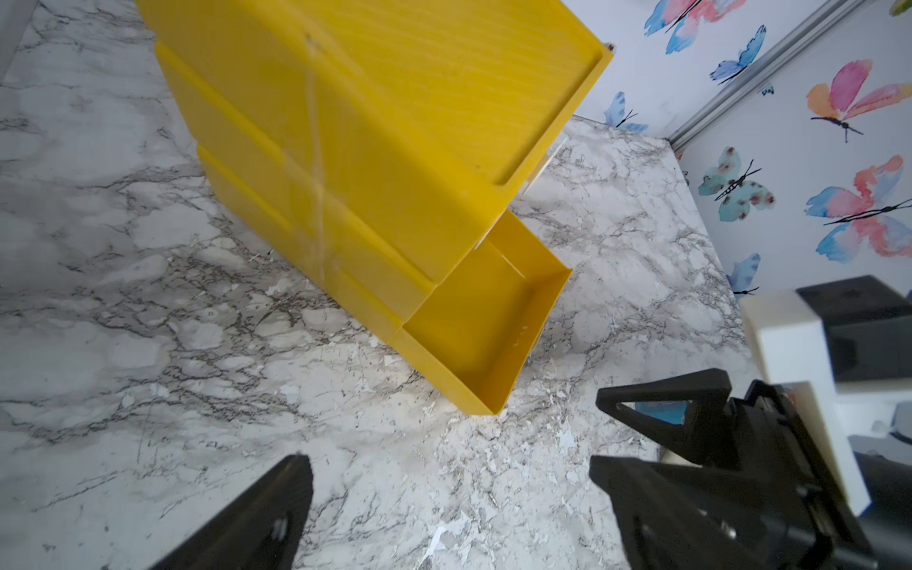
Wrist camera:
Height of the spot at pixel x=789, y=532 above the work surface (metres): 0.23
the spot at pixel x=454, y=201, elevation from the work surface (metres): 0.22
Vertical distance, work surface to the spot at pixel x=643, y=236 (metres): 0.00
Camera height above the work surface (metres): 0.32
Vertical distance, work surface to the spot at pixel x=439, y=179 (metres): 0.22
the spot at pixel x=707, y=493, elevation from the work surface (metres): 0.21
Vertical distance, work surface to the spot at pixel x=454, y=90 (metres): 0.22
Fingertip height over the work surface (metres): 0.22
